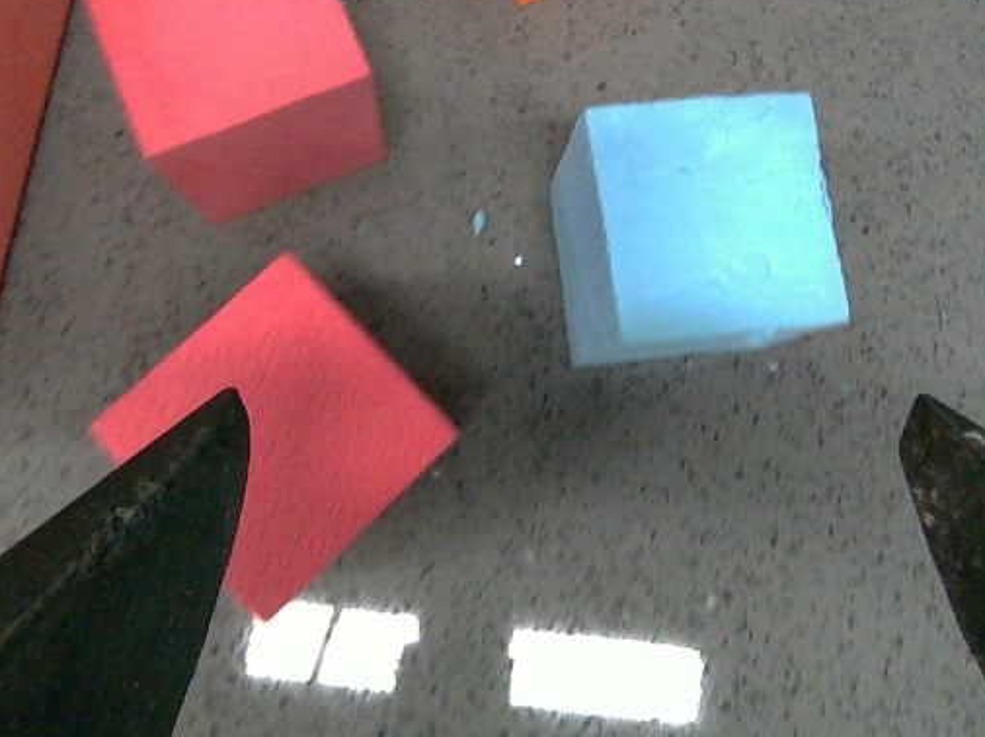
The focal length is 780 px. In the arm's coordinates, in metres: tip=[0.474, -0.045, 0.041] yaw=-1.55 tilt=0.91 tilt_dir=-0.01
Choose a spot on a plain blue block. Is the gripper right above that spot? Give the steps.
Plain blue block: pixel (695, 234)
Where the gripper would land: (506, 515)
Gap right in the image ≈ 0.041 m
Gap up in the image ≈ 0.059 m
Image right, in the arm's axes = (cos(yaw), sin(yaw)) = (cos(-1.55), sin(-1.55)) = (0.021, -1.000)
Image up, in the arm's axes = (-sin(yaw), cos(yaw)) = (1.000, 0.021)
Move = gap right * image right + gap up * image up = 0.041 * (0.021, -1.000) + 0.059 * (1.000, 0.021) = (0.060, -0.040) m
New position = tip + move = (0.474, -0.045) + (0.060, -0.040) = (0.534, -0.085) m
Length of the move = sqrt(0.060^2 + (-0.040)^2) = 0.072 m
Lined up (within 0.02 m)? 0.072 >= 0.02, so no
